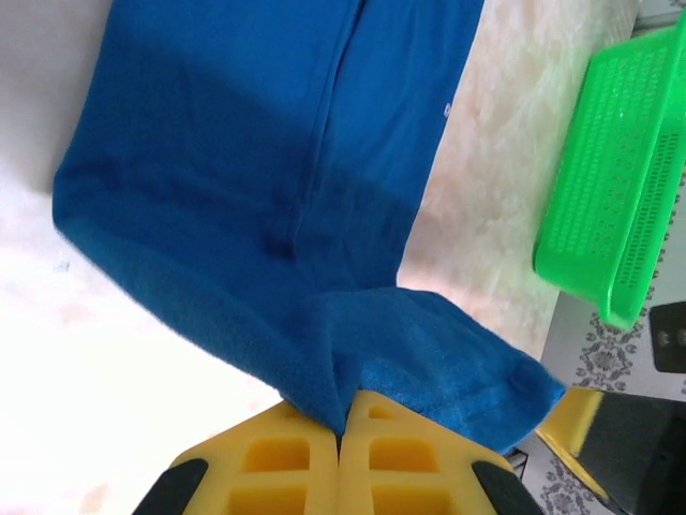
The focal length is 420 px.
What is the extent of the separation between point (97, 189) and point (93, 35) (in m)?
0.058

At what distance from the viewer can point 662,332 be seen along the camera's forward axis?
253 mm

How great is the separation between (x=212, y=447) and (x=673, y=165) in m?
0.780

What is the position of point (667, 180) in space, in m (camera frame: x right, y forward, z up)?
(0.494, 0.621, 0.120)

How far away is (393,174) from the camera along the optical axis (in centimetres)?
30.0

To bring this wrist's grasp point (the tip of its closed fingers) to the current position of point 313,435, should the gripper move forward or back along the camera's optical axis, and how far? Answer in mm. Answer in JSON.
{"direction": "back", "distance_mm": 22}

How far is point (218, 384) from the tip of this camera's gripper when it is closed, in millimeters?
160

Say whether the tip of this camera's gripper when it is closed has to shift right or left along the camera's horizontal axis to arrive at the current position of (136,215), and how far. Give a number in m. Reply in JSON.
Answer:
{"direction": "left", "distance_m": 0.086}

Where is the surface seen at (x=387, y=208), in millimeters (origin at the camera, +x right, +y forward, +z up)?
(37, 302, 37)

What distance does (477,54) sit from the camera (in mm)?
352

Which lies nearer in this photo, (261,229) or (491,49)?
(261,229)

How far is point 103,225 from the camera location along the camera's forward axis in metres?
0.168

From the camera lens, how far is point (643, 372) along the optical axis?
625mm

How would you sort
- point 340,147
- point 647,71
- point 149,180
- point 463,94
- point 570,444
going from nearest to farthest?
point 149,180
point 570,444
point 340,147
point 463,94
point 647,71

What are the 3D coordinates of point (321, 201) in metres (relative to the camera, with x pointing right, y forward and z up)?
(-0.009, 0.254, 0.036)

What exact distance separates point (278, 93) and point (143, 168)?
7.9cm

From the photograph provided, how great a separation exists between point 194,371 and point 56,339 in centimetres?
6.9

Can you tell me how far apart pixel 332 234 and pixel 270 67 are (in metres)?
0.104

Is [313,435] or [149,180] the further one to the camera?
[149,180]

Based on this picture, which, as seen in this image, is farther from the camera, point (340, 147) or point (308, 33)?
point (340, 147)

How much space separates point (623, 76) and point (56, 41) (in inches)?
22.32

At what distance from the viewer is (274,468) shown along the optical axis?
73mm

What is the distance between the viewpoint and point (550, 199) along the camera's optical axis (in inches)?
21.02

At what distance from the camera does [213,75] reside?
191mm

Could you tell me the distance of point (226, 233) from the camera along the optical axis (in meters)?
0.213

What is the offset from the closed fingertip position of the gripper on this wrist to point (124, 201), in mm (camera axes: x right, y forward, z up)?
(-90, 83, 59)

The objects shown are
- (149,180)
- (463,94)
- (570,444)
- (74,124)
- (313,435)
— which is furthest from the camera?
(463,94)
